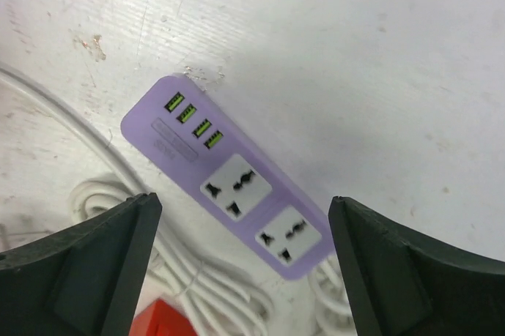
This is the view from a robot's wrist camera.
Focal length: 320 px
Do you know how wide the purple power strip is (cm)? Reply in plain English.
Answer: Maybe 5.1 cm.
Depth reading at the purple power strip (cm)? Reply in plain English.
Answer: Around 19.2 cm.
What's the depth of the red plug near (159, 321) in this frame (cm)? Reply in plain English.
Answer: 23.7 cm, roughly.
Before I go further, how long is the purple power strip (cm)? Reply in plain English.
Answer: Looks like 15.7 cm.
